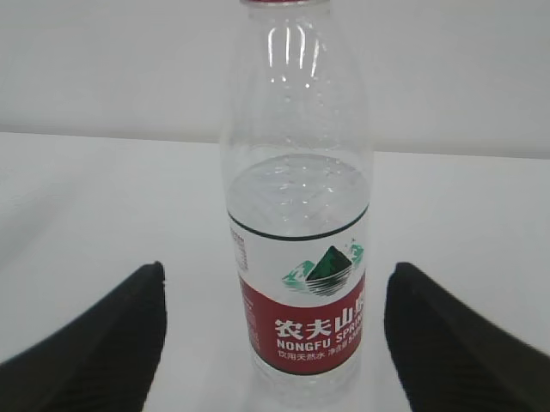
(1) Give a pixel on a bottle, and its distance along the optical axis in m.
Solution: x=297, y=215, 0.16m
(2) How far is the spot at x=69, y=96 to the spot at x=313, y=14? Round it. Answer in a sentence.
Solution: They're about 0.31m apart.
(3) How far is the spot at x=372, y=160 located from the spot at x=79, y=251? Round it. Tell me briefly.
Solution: approx 0.30m
